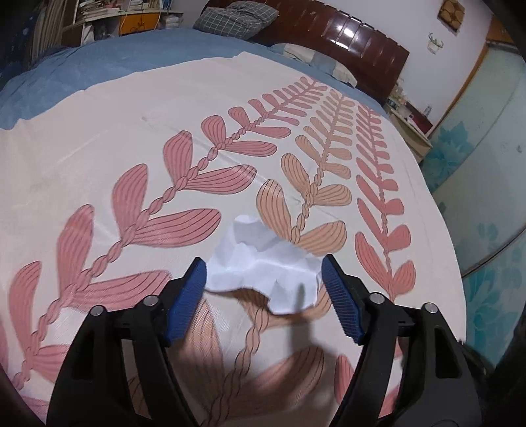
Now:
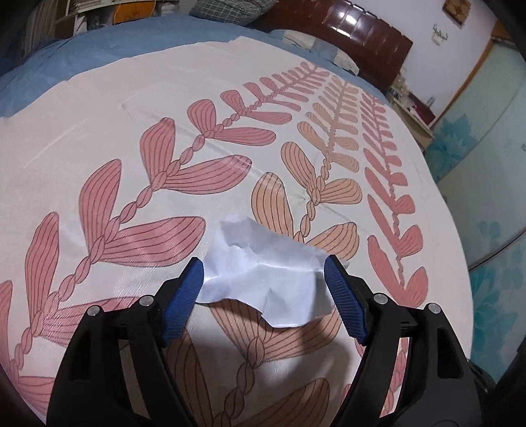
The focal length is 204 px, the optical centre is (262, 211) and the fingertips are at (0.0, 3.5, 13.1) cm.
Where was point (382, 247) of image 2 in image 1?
[369, 242]
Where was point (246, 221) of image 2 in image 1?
[253, 223]
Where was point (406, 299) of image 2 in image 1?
[393, 288]
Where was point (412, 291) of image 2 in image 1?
[399, 281]
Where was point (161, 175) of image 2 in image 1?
[182, 179]
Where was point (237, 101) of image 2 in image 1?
[243, 117]
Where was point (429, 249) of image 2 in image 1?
[417, 245]
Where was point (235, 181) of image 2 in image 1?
[243, 186]
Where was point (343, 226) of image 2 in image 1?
[333, 223]
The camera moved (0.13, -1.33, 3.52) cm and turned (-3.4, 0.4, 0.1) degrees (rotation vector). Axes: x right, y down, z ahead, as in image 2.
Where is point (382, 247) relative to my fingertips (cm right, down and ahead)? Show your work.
In image 1: (369, 242)
Lens distortion: large, but it mostly cancels out here
Corrected for the turn = (369, 242) rotated by (3.4, -0.4, -0.1) degrees = (366, 229)
Parallax in y = 229 - 247 = -18 px
Pixels from centre = 229 - 211 = 18 px
Depth = (focal length * move down - pixels from centre * move ahead) / parallax = (204 * (-1.33) - 18 * 3.52) / (-18) = (-271.32 - 63.36) / (-18) = -334.68 / (-18) = 18.6 cm
Right of the camera ~ 12.7 cm
Down from the camera ~ 3.9 cm
Offset = (right, down, depth) - fingertips = (12.7, 3.9, 18.6) - (0.0, 3.5, 13.1) = (12.7, 0.4, 5.5) cm
Between the fingers? no
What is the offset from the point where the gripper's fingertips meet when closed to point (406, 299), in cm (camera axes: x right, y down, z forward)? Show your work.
In image 1: (393, 288)
Lens distortion: too large to triangulate
Depth by eye ~ 14.3 cm
Right of the camera ~ 13.6 cm
Down from the camera ~ 8.4 cm
Offset = (right, down, depth) - fingertips = (13.6, 8.4, 14.3) - (0.0, 3.5, 13.1) = (13.6, 4.9, 1.2) cm
Between the fingers? no
